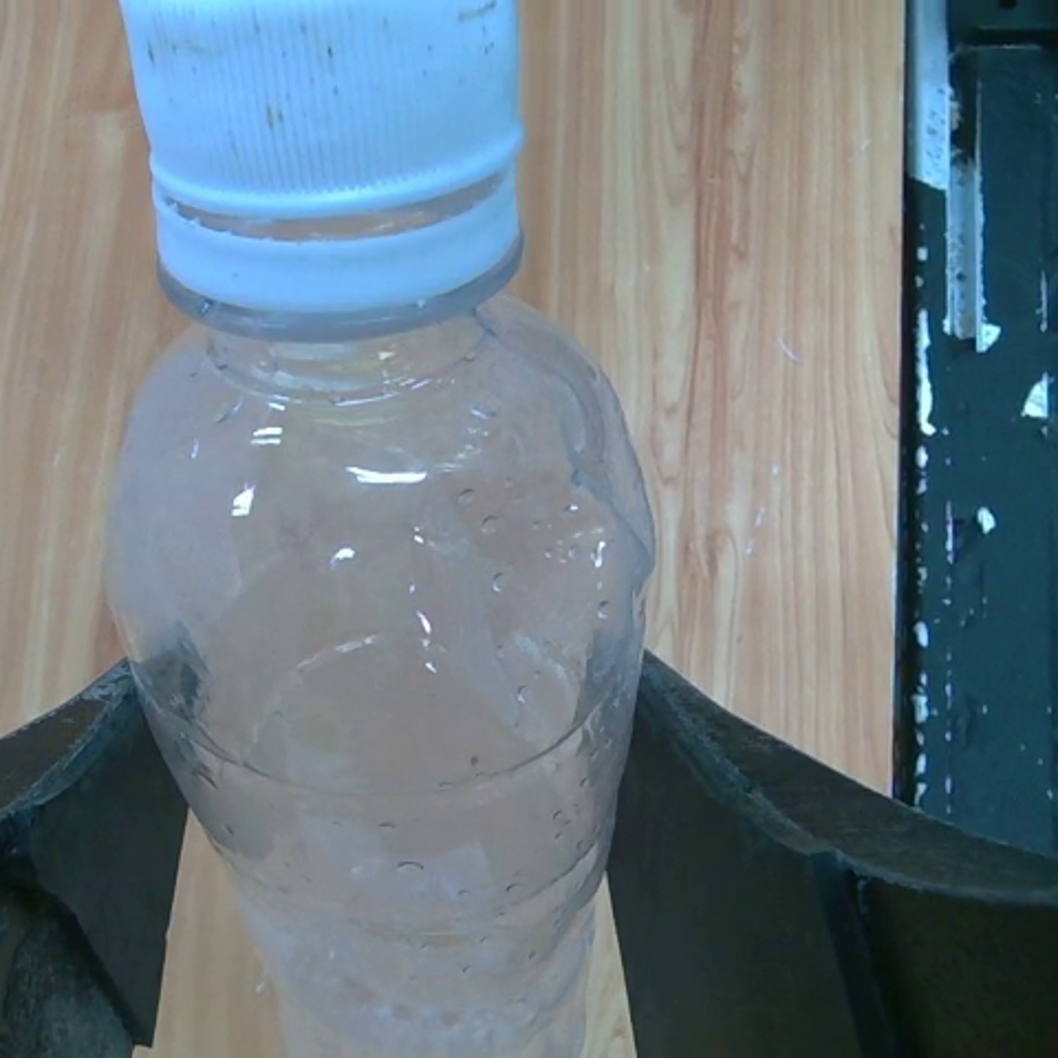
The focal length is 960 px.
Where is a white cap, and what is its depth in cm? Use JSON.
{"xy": [331, 109], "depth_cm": 6.3}
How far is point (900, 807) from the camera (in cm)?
8.5
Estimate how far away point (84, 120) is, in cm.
37.4
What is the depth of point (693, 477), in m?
0.322
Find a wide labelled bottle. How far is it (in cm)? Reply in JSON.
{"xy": [382, 549], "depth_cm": 8.4}
